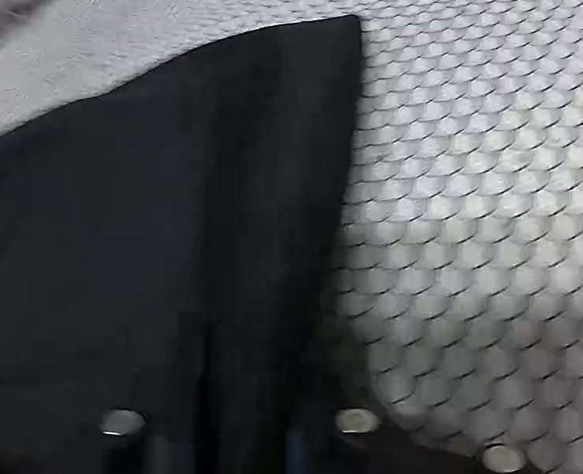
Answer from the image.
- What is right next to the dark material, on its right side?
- A pale grey surface with a scale-like pattern is next to it.
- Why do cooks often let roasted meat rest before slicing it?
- Resting helps the meat keep its juices when it is cut.
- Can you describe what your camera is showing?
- A close-up shows a large piece of dark material in front of a pale surface with a repeating scale-like pattern, with a few small light ovals along the bottom.
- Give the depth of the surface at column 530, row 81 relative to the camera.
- about 14.8 cm
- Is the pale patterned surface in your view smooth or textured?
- Textured, with small bumps
